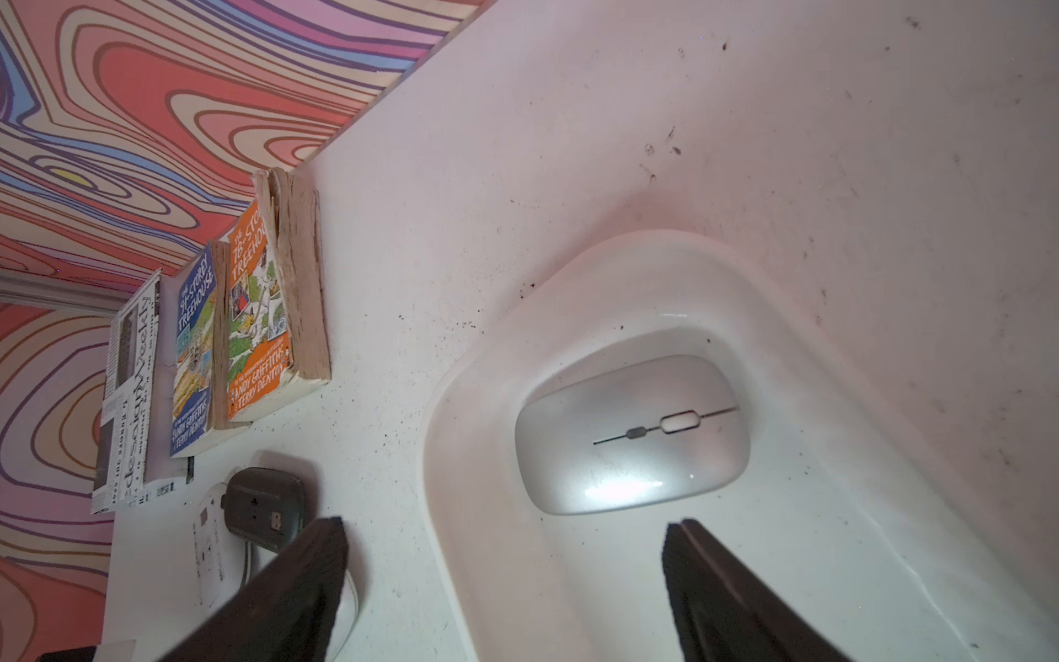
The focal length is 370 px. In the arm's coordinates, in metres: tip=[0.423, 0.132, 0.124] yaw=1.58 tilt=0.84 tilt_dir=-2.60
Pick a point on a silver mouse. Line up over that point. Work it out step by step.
Silver mouse: at (630, 442)
Spot straight below the gripper: (613, 490)
Offset right in the picture ~ 0.009 m
Offset up in the picture ~ 0.020 m
Picture right, in the arm's axes = (cos(yaw), sin(yaw)) = (cos(1.58), sin(1.58)) = (-0.009, 1.000)
Picture up, in the arm's axes = (-sin(yaw), cos(yaw)) = (-1.000, -0.009)
Move = offset right * picture right + offset up * picture up = 0.009 * (-0.009, 1.000) + 0.020 * (-1.000, -0.009) = (-0.020, 0.009) m
Target = tip + move = (0.423, 0.132) + (-0.020, 0.009) = (0.403, 0.141) m
Distance to move = sqrt((-0.020)**2 + 0.009**2) = 0.022 m
Lined up already (within 0.02 m)? 0.022 >= 0.02, so no
